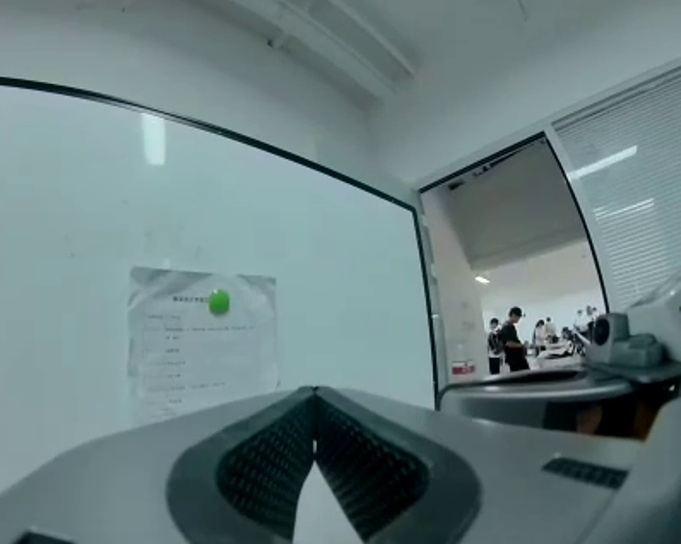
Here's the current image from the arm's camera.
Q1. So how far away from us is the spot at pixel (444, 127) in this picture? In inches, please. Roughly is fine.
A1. About 63 inches from the camera.

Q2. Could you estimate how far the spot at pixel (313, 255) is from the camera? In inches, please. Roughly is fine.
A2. 18 inches or so.

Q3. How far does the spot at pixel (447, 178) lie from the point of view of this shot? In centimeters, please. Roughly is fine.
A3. That's 162 centimeters.

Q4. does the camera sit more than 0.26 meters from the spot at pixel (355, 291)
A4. Yes.

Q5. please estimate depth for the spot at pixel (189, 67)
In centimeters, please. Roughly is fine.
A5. Somewhere near 100 centimeters.

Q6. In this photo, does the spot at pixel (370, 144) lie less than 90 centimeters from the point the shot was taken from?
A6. No.

